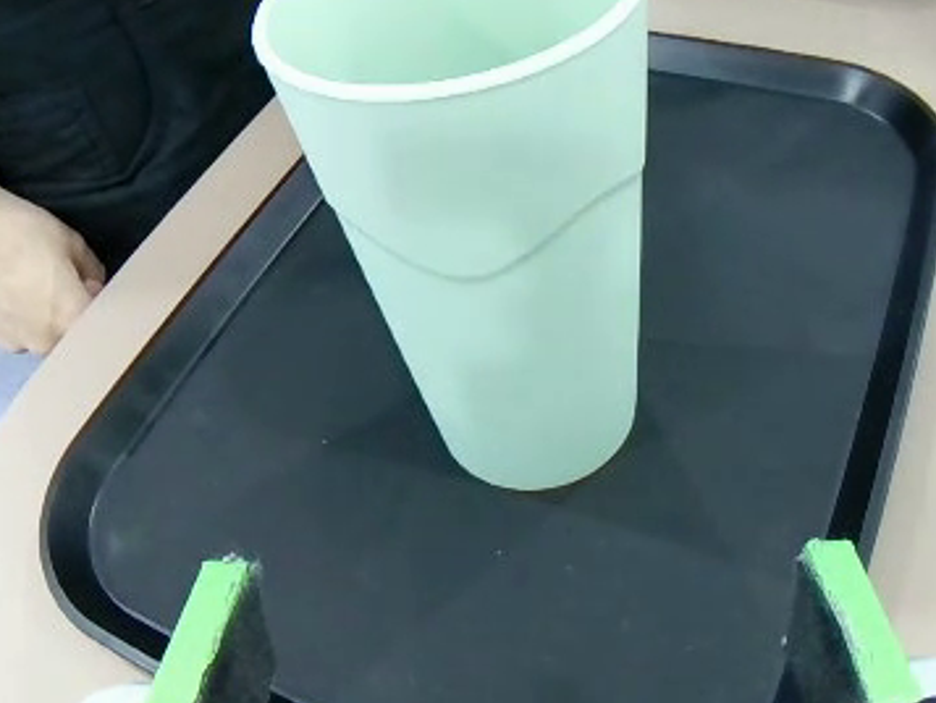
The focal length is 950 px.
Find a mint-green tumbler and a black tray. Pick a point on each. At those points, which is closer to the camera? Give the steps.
Mint-green tumbler: pixel (436, 14), depth ≈ 23.3 cm
Black tray: pixel (546, 670), depth ≈ 25.7 cm
Compare the depths: 23.3 < 25.7
Answer: mint-green tumbler
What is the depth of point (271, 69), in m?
0.183
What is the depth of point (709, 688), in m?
0.246
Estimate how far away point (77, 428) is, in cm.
34.0
